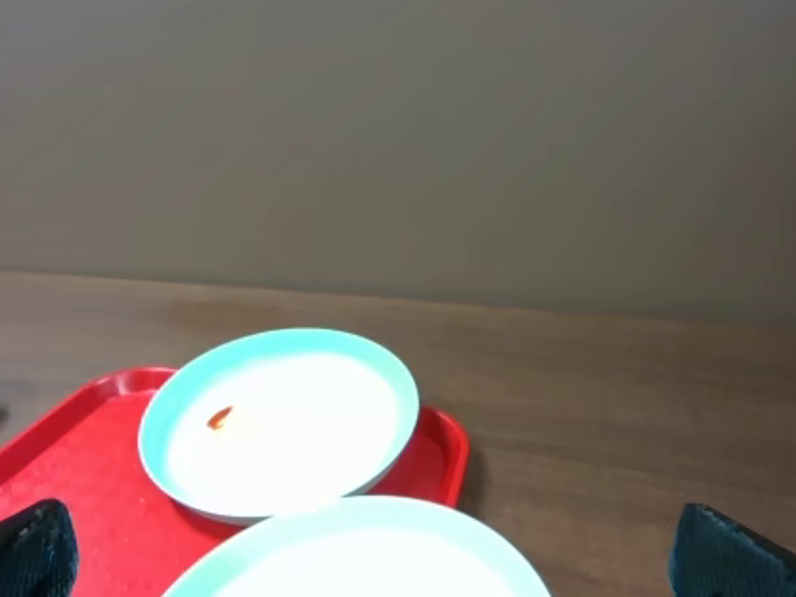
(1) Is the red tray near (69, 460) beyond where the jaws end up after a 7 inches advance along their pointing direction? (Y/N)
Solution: Y.
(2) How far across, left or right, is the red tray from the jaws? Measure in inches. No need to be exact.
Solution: 8 inches left.
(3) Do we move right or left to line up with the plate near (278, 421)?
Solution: Left.
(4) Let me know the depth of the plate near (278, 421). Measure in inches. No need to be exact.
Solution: 17 inches.
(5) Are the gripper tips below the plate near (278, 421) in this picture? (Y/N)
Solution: Y.
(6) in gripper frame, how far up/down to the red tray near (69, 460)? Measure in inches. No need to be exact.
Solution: 8 inches down.
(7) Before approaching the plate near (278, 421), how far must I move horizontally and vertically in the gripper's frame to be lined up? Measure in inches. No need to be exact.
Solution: 3 inches left / 7 inches down.
